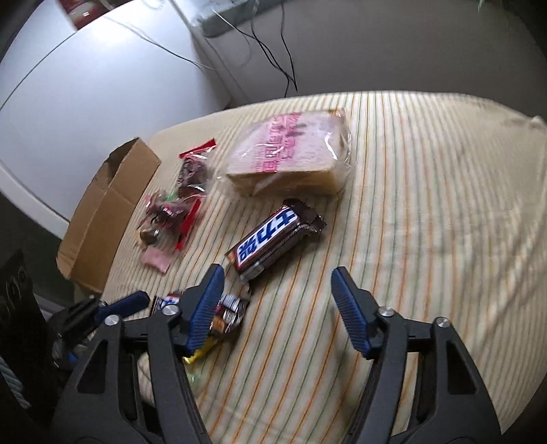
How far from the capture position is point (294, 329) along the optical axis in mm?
118

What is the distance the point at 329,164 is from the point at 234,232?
9.7 cm

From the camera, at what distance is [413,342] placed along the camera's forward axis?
5.6 centimetres

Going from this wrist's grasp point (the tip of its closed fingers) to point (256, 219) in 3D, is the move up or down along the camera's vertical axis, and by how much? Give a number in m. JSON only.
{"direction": "up", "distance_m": 0.033}

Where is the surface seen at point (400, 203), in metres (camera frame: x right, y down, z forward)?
(0.091, -0.009, 0.135)

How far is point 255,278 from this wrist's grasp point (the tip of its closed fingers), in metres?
0.026

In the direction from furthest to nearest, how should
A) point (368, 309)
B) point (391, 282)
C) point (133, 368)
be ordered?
1. point (391, 282)
2. point (368, 309)
3. point (133, 368)

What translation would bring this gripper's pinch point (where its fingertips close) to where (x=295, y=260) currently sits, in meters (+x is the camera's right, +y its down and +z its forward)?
(0.013, -0.005, 0.015)

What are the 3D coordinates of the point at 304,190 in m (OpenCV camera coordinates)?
(0.023, -0.019, 0.163)

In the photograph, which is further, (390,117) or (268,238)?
(390,117)

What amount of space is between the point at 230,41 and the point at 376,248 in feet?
2.118

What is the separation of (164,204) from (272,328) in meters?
0.145

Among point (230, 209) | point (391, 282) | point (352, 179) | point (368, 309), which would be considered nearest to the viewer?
point (368, 309)

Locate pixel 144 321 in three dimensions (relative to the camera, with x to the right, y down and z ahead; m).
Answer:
(-0.051, 0.041, 0.062)

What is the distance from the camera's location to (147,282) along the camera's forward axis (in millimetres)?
185

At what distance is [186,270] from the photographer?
0.175m

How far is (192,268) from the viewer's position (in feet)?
0.568

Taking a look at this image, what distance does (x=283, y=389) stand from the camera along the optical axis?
0.097m

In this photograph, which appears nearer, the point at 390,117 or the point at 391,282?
the point at 391,282

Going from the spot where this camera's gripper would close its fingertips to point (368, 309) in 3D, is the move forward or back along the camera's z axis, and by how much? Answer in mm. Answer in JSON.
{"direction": "back", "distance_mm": 56}

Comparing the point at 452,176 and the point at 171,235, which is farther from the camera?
the point at 171,235

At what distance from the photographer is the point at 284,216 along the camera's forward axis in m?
0.145

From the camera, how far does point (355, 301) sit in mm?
79

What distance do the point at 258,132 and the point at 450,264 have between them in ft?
0.620

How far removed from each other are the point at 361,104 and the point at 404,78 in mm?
350

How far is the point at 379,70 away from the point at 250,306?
22.35 inches

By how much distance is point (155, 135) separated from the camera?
0.428 meters
